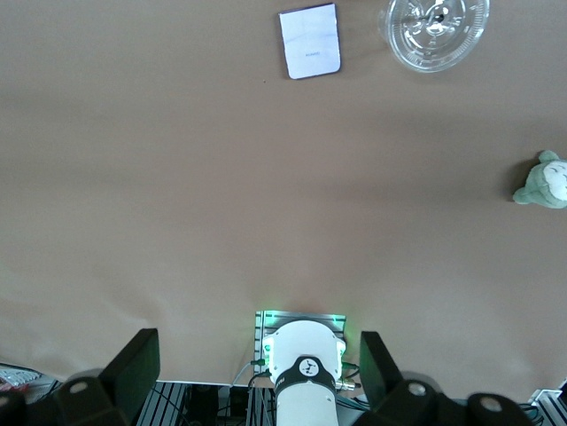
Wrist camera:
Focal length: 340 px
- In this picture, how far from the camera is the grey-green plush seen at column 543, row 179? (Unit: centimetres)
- ~51.9 cm
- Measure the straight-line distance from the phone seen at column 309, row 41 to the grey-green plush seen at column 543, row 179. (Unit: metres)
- ~0.409 m
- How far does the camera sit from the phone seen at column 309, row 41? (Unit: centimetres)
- ~47.2 cm
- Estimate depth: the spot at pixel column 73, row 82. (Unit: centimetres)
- ~50.8 cm
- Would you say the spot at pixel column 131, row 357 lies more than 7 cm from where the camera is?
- yes
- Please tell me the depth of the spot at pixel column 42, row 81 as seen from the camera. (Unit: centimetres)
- ~50.7 cm
